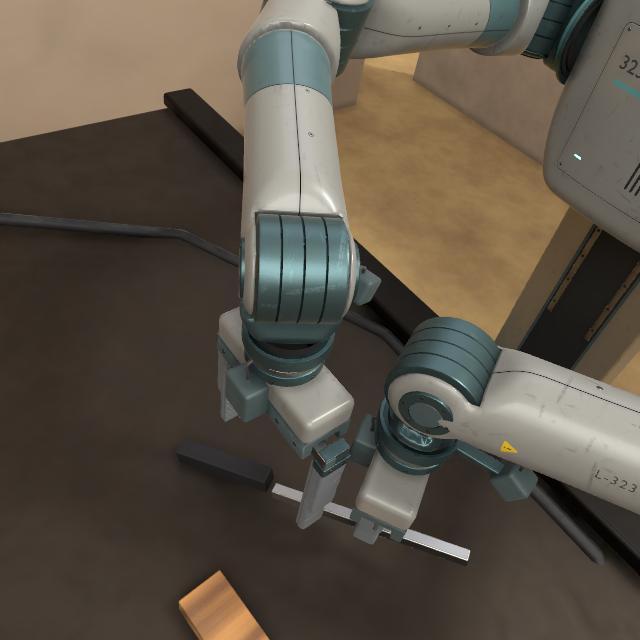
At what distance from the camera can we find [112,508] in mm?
656

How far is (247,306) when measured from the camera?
37.5 centimetres

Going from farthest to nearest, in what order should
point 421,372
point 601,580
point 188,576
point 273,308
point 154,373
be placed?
1. point 154,373
2. point 601,580
3. point 188,576
4. point 421,372
5. point 273,308

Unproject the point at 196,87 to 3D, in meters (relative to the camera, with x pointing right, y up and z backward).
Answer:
(-0.494, 0.931, -2.324)

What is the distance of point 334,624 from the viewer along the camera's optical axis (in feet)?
1.993

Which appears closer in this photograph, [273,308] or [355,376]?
[273,308]

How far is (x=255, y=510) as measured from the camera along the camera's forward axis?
678 mm

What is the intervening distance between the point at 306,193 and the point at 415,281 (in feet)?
5.763

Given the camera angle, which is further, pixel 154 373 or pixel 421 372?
pixel 154 373

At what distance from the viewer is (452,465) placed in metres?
0.757

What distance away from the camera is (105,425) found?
0.725 m

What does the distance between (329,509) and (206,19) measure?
81.56 inches

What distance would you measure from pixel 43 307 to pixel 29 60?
4.715 feet

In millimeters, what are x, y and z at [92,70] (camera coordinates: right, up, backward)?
(-794, 871, -2027)

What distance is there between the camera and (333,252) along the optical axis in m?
0.360

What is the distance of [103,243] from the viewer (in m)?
0.944

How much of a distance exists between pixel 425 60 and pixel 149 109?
1.612 metres

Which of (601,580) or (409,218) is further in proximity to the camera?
(409,218)

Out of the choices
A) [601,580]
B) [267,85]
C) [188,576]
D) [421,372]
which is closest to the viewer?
[421,372]

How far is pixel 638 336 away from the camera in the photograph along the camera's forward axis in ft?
3.455

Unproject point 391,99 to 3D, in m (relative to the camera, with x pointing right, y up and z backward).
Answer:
(0.376, 1.159, -3.052)

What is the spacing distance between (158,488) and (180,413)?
10.5cm

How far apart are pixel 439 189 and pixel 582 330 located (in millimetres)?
1518
